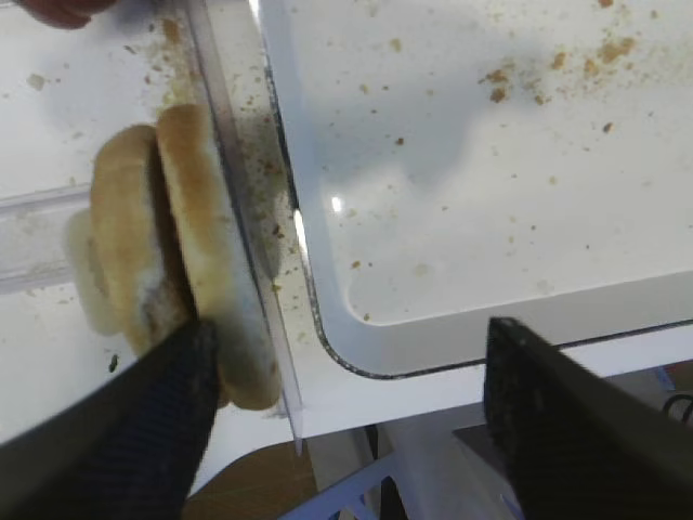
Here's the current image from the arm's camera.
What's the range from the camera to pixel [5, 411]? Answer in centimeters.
23.0
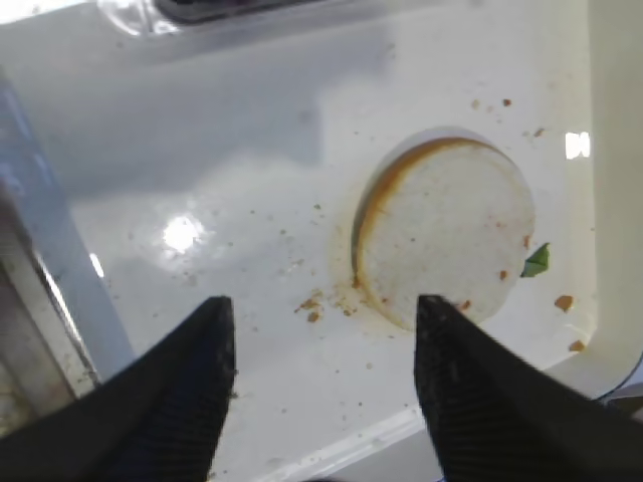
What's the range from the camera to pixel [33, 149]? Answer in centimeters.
16.2
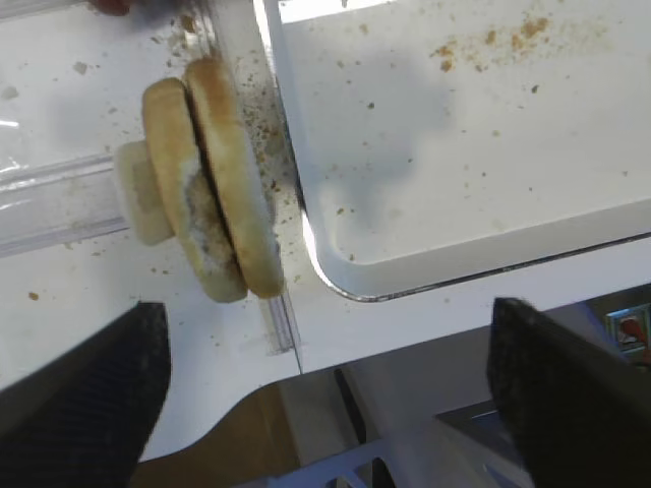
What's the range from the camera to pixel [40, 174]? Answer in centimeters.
23.0
